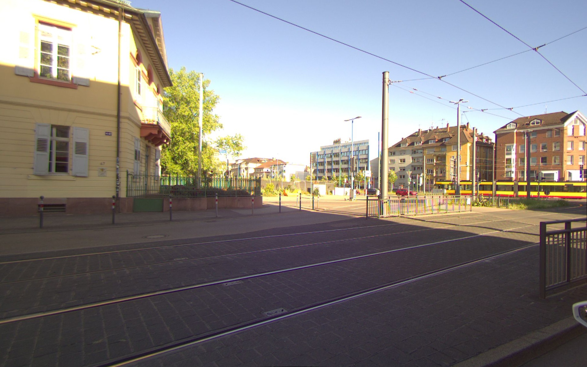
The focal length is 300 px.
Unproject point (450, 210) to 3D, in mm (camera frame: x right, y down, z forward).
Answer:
(8611, 1313, 16755)

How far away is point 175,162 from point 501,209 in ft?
164

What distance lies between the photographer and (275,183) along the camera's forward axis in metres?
53.3

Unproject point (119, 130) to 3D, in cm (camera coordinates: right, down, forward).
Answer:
(-811, -245, 1385)

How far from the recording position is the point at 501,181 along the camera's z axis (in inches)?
2456

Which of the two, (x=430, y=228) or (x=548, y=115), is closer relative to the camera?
(x=430, y=228)

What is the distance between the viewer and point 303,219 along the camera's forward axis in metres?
12.7

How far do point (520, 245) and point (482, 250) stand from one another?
1.39 metres

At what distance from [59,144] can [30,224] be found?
7.99 meters

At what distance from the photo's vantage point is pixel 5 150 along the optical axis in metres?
11.8

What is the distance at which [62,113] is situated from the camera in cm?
1269

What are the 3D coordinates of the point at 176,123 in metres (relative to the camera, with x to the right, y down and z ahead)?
(-19.66, -9.90, 49.80)

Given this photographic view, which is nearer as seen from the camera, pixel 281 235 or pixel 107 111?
pixel 281 235

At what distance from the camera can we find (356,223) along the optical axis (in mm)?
10859

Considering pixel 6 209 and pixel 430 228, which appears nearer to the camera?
pixel 430 228

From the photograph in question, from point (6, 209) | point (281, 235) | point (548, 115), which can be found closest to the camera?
point (281, 235)

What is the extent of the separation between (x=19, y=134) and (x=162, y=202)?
19.5 ft

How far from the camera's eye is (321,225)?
32.9 ft

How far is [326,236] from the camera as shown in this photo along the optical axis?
26.7 ft

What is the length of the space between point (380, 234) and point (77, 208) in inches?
499

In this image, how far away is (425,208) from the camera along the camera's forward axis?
1826cm

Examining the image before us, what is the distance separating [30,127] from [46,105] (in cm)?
106

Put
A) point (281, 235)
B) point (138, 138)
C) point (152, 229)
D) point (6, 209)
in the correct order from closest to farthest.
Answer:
1. point (281, 235)
2. point (152, 229)
3. point (6, 209)
4. point (138, 138)
